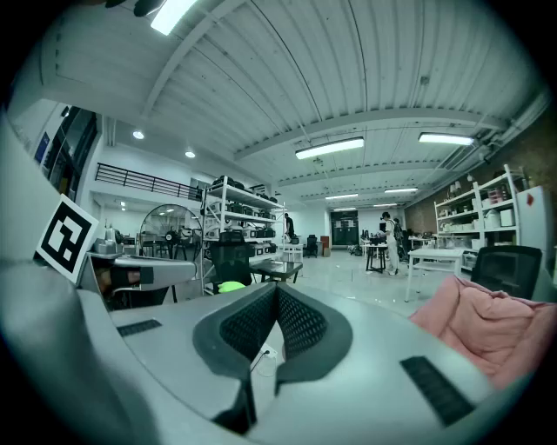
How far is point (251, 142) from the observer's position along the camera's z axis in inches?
93.44

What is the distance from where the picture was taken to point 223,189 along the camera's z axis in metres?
1.879

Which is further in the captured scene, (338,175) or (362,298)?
(338,175)

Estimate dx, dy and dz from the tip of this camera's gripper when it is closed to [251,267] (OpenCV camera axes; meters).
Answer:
(-0.369, 0.573, 1.532)

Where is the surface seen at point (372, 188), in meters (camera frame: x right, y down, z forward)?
(3.622, -1.233, 4.478)

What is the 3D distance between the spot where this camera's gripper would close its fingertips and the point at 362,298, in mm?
2513

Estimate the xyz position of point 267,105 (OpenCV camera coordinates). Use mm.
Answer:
(-175, -1634, 1530)

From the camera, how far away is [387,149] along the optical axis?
2.199m

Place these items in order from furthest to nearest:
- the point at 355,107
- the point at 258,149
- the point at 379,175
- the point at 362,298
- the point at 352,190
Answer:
the point at 352,190, the point at 379,175, the point at 258,149, the point at 362,298, the point at 355,107

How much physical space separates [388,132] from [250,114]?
7.998 ft

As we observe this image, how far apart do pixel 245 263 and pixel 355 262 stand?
428.5 cm

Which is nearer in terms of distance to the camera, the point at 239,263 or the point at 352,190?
the point at 239,263

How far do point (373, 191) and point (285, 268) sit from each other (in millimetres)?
4851

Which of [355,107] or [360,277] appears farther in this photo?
[360,277]

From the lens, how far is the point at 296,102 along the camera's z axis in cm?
148.0

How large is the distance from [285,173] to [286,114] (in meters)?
2.078

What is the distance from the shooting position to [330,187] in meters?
4.712

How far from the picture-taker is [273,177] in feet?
13.249

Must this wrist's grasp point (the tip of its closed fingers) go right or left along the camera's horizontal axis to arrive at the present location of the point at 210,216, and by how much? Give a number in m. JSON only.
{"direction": "left", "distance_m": 1.193}

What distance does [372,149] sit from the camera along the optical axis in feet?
7.515

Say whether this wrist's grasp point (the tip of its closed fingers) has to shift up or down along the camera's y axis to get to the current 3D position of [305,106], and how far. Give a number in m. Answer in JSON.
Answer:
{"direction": "up", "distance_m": 1.687}

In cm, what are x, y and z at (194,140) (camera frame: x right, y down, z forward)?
(-167.2, -155.4, 207.9)

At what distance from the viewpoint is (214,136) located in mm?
2090

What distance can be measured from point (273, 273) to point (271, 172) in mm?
3000

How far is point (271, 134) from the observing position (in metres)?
2.150

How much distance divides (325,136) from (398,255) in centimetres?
329.5

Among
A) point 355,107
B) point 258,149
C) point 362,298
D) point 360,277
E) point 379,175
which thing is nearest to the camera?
point 355,107
